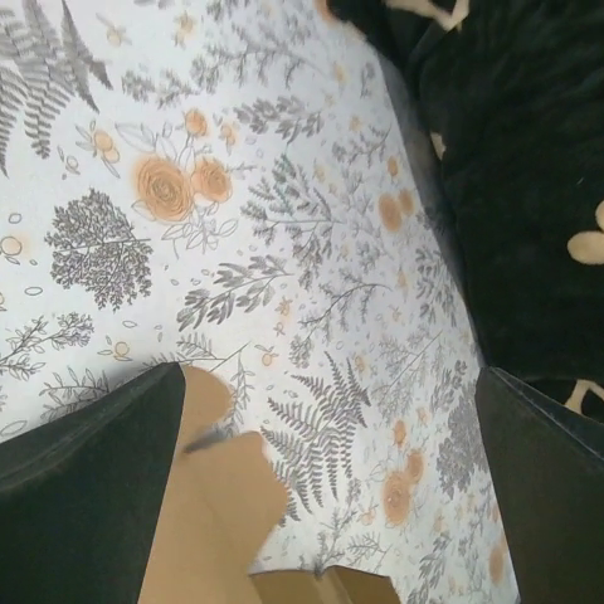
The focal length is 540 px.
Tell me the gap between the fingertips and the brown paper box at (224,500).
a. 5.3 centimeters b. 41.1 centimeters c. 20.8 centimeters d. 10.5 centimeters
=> c. 20.8 centimeters
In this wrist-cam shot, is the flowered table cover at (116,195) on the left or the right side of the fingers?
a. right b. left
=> b. left
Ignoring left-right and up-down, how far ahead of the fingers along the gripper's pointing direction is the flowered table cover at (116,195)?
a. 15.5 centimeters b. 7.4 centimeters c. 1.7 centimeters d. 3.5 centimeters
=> a. 15.5 centimeters
